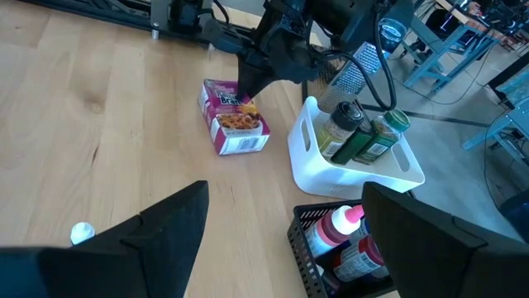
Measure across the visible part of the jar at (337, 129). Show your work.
Real span: about 4.0 cm
Edge pixels: (326, 121), (348, 138)
Span in pixels = sqrt((348 - 326)^2 + (138 - 121)^2) = 28 px
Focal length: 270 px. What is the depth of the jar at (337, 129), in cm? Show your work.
Distance from the camera = focal length * real span / span in pixels = 270 * 4.0 / 28 = 38.6 cm
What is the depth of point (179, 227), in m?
0.08
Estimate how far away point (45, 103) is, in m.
0.33
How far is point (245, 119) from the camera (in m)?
0.40
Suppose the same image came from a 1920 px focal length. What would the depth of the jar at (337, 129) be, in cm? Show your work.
Distance from the camera = focal length * real span / span in pixels = 1920 * 4.0 / 28 = 274.3 cm
